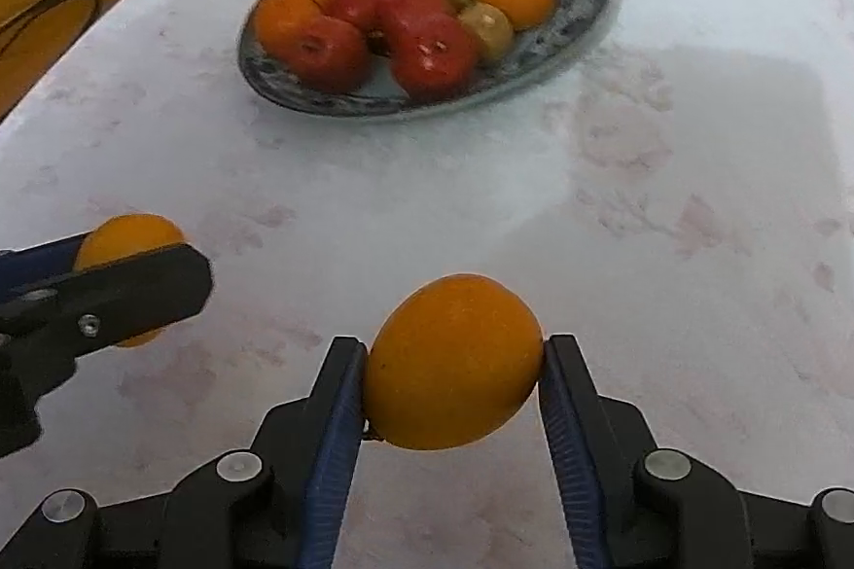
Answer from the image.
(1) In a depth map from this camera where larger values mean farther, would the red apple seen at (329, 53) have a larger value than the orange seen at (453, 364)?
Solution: yes
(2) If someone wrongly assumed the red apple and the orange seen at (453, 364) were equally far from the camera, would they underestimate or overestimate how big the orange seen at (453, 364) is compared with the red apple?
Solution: overestimate
